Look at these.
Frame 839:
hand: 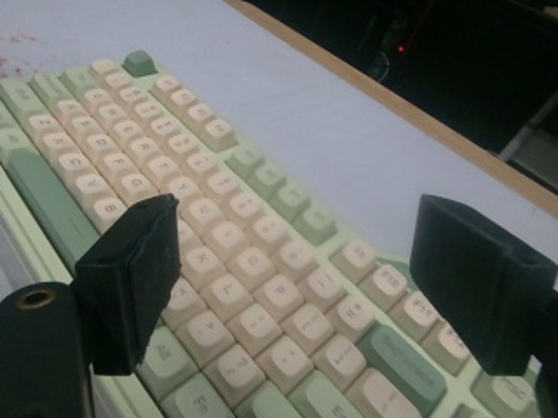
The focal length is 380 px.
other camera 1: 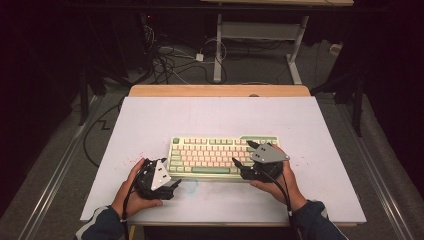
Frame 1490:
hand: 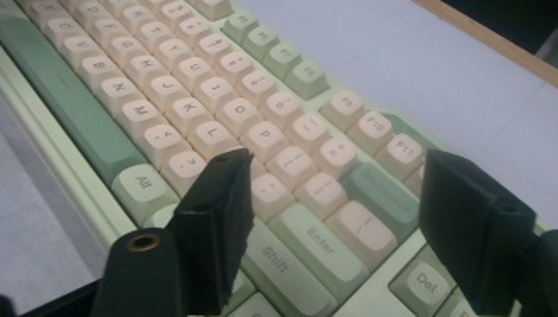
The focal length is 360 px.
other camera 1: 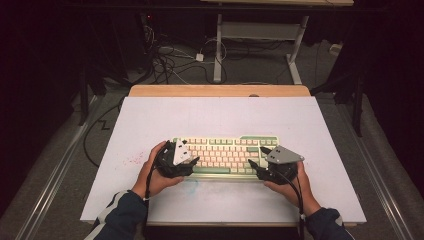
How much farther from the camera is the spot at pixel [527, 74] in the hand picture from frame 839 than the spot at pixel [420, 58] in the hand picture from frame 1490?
106.5 centimeters
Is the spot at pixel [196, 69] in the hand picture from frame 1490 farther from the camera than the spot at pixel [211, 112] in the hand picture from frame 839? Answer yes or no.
no
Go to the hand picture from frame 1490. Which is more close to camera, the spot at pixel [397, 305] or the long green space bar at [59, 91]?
the spot at pixel [397, 305]
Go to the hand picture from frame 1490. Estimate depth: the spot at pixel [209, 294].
around 7.3 centimeters
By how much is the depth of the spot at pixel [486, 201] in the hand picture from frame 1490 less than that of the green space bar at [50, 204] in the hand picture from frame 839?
9.5 centimeters
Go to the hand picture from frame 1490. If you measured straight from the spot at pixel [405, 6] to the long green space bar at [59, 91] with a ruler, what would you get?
around 33.3 centimeters
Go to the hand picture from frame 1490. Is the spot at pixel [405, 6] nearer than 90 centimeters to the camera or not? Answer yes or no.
yes
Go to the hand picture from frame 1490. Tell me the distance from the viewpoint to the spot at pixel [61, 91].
around 16.8 centimeters
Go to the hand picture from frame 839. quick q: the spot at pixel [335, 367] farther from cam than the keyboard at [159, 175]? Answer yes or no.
no
